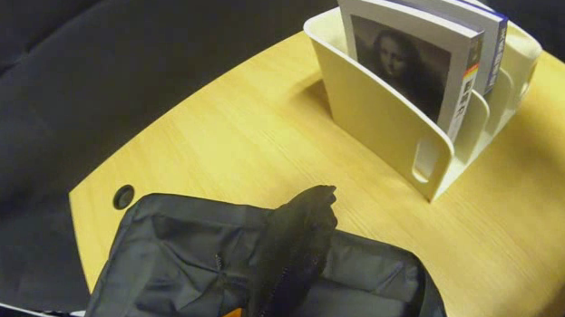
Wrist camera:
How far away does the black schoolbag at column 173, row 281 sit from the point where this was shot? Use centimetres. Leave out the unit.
32.3
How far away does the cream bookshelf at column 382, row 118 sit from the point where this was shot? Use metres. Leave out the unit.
0.356
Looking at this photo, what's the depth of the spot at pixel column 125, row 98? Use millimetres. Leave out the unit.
511
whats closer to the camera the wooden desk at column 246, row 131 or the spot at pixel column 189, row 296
spot at pixel column 189, row 296
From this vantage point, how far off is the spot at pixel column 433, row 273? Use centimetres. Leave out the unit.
32.1
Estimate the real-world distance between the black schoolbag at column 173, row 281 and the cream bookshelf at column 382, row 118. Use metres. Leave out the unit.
0.360
